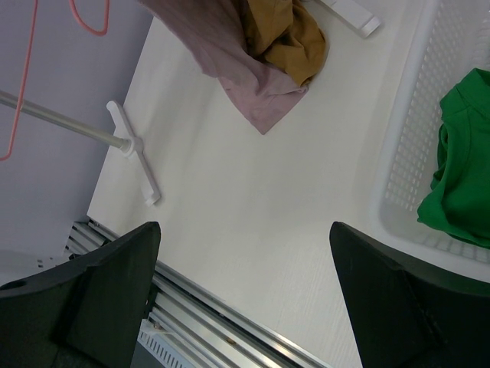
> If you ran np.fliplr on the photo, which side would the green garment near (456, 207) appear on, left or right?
Left
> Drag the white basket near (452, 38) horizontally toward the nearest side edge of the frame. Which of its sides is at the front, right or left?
Right
